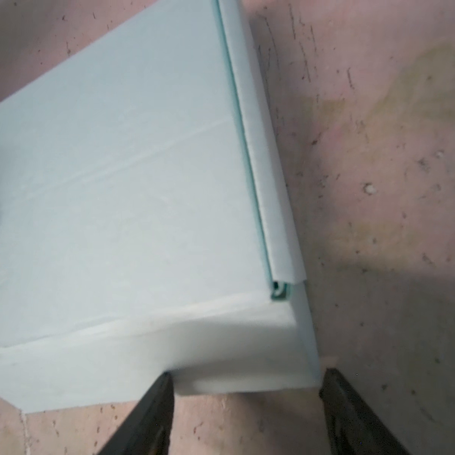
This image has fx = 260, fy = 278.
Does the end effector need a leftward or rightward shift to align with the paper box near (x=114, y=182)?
left
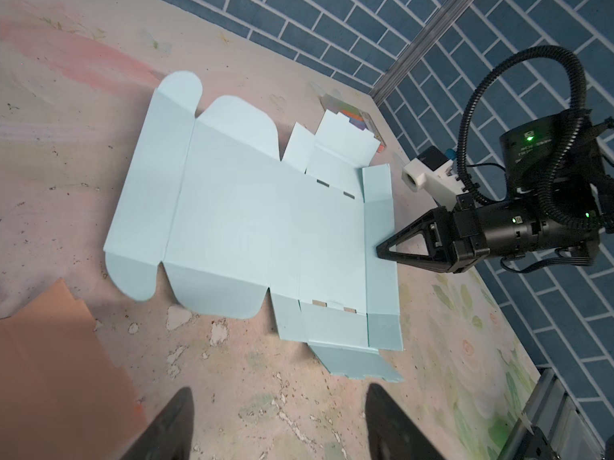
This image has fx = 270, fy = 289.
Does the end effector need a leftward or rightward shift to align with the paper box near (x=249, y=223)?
left
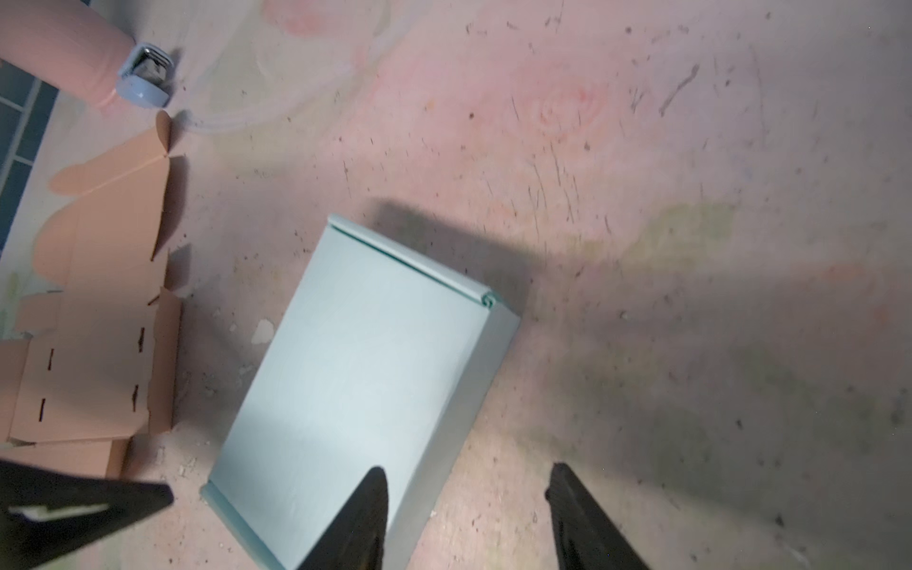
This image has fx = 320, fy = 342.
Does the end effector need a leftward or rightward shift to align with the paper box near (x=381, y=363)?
left
